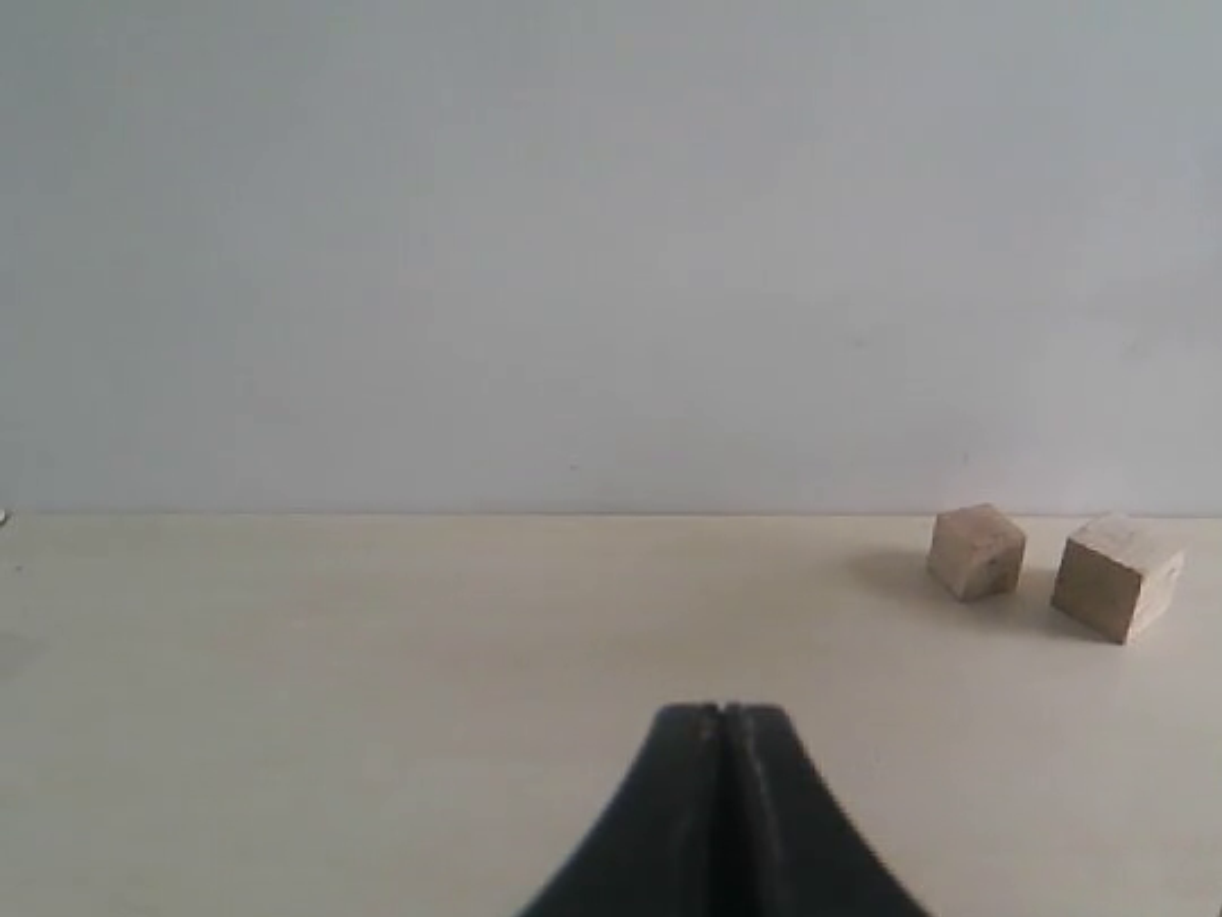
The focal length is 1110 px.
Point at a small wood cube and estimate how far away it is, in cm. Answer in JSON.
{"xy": [978, 546], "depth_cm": 65.0}
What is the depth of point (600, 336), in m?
0.662
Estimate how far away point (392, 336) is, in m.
0.653
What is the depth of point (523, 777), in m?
0.529
